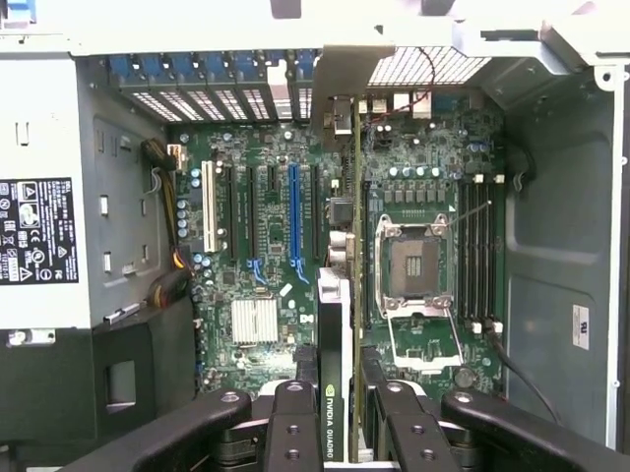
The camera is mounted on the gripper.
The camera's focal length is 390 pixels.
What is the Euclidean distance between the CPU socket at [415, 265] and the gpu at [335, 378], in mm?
My estimate is 273 mm.
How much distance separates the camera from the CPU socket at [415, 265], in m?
About 0.384 m from the camera.
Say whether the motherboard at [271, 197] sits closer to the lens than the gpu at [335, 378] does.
No.
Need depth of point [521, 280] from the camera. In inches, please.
Roughly 14.1 in.
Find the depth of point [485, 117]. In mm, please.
378 mm.
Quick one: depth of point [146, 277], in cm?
The depth is 32.6 cm.
